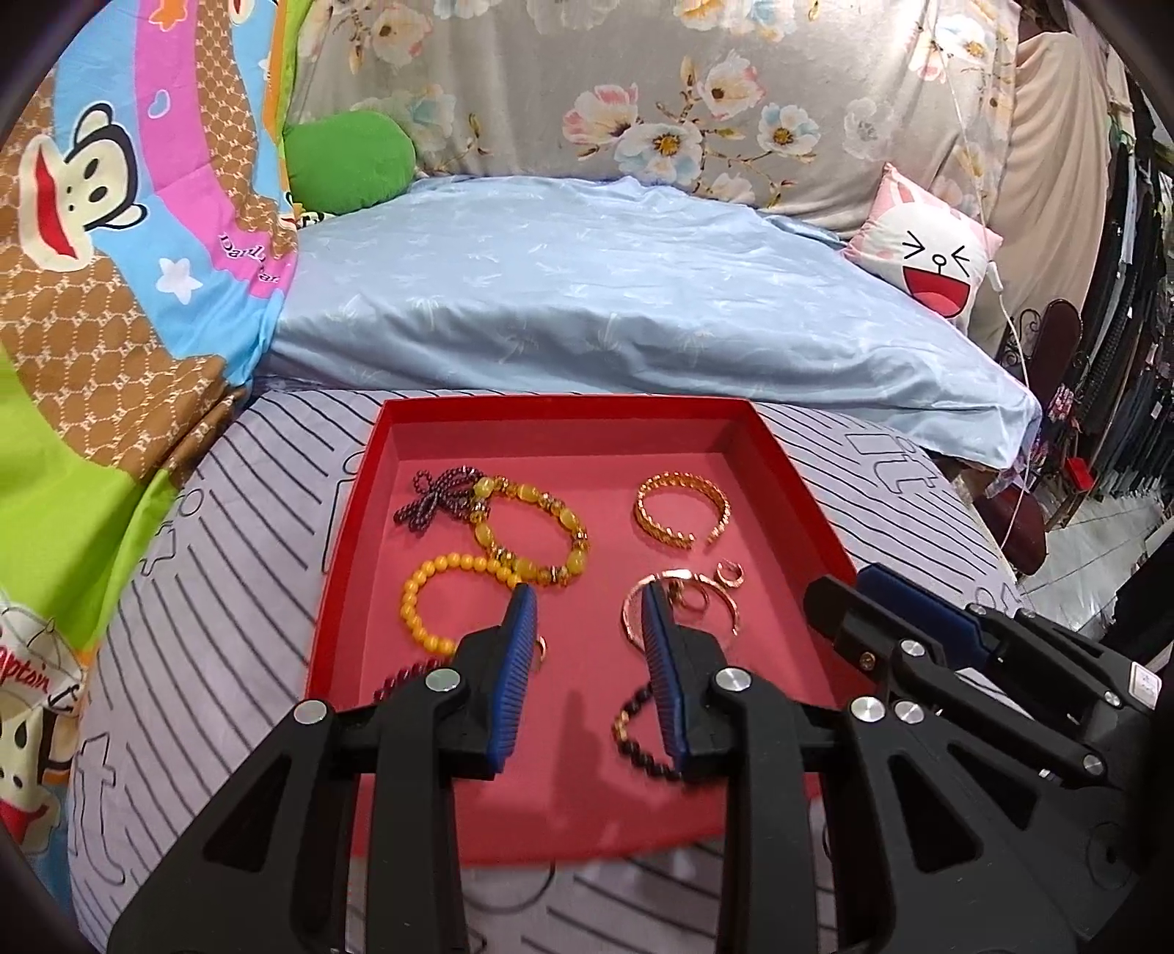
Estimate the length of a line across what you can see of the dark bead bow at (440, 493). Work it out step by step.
True size ≈ 3.9 cm
Endpoints: (424, 529), (452, 468)
Apparent size = √((452 - 424)² + (529 - 468)²) = 67 px
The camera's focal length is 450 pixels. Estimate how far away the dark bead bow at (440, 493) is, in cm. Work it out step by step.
Distance = focal length × true size / apparent size = 450 × 3.9 / 67 = 26.2 cm
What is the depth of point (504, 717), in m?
0.074
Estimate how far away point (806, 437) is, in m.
0.351
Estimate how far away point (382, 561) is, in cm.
22.5
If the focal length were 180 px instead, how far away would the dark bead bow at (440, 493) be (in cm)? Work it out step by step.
Distance = focal length × true size / apparent size = 180 × 3.9 / 67 = 10.5 cm
